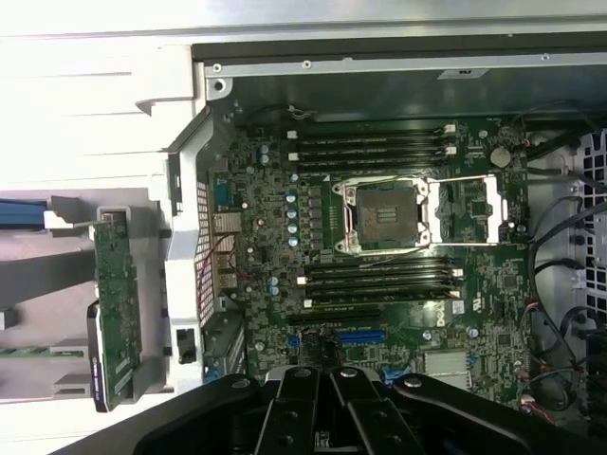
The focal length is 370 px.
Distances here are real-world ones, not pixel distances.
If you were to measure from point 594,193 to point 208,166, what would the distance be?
0.367m

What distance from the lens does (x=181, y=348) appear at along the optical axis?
21.0cm

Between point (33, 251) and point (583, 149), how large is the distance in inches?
22.02

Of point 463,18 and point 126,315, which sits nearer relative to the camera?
point 126,315

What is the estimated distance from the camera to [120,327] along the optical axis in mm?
320

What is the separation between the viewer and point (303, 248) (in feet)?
1.174

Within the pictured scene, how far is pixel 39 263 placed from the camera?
28.3 cm

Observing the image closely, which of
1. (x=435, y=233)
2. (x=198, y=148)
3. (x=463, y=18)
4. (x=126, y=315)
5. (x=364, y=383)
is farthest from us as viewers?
(x=463, y=18)

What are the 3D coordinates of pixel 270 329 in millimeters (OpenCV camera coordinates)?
(-31, 95, 362)

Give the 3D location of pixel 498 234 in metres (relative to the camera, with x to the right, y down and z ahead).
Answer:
(0.168, 0.002, 0.319)

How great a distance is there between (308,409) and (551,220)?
15.11 inches

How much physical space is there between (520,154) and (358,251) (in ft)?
0.612

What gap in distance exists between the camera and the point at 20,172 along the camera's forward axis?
1.209 feet

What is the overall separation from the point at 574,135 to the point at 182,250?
1.292ft

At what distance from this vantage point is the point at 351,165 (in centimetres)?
35.7

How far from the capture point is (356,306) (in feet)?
1.191

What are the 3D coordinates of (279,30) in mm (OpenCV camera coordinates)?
(-23, -202, 372)

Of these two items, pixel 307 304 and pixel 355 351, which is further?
pixel 355 351

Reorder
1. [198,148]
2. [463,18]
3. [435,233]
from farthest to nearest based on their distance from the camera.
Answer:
1. [463,18]
2. [435,233]
3. [198,148]

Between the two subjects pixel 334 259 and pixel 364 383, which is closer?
pixel 364 383

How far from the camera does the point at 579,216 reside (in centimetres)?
31.6

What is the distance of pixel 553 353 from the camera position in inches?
14.66

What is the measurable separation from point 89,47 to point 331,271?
0.326m
